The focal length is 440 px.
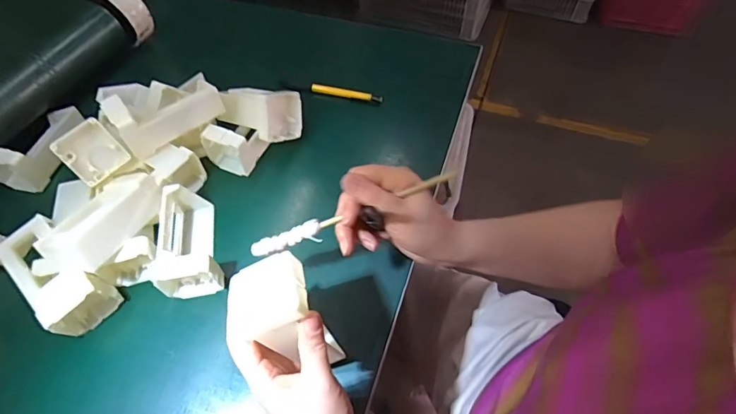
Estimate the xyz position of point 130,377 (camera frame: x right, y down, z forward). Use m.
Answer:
(-0.222, 0.159, 0.406)

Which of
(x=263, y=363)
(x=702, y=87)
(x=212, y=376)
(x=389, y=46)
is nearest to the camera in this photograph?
(x=263, y=363)

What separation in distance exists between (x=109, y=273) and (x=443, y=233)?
1.114 feet

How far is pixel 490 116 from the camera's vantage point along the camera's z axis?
1576 mm

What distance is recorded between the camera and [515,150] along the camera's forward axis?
165.4 centimetres

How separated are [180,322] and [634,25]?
81.13 inches

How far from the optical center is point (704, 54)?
1855mm

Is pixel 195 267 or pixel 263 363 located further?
pixel 195 267

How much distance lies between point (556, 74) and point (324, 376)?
2.090 m

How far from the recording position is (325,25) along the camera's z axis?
64.1 cm

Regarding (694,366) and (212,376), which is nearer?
(694,366)

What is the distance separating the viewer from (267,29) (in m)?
0.658

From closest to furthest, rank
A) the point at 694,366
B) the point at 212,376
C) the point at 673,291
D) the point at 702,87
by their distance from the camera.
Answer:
the point at 694,366 → the point at 673,291 → the point at 212,376 → the point at 702,87

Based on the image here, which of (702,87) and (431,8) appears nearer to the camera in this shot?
(431,8)

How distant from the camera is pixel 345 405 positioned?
1.044 feet

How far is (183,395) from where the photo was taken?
15.41 inches

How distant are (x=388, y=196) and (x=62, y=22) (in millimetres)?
493

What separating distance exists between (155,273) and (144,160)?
0.443 ft

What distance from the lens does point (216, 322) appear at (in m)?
0.425

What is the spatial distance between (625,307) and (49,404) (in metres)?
0.483

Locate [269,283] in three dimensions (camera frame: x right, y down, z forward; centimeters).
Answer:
(-7.3, 5.7, 32.4)

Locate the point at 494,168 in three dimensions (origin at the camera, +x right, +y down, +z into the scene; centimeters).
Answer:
(49.3, -15.0, 170.1)

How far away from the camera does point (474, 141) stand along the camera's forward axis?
1641mm
